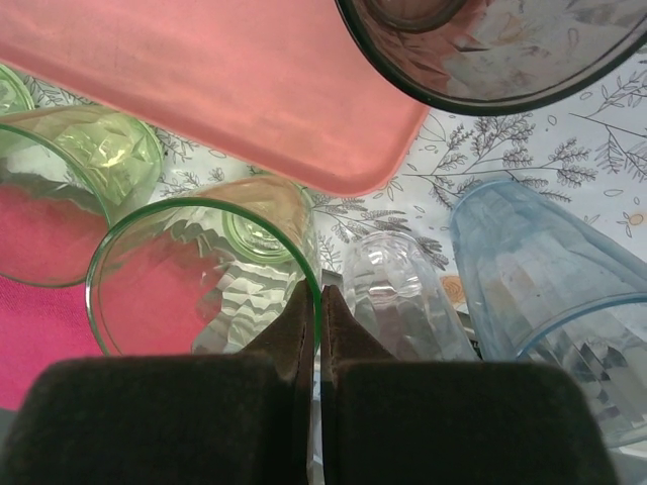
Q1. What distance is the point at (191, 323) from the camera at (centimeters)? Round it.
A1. 17 cm.

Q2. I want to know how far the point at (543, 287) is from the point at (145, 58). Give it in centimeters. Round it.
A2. 23 cm.

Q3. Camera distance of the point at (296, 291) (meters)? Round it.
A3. 0.13 m.

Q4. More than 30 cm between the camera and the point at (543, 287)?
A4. No.

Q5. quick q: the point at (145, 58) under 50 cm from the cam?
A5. Yes.

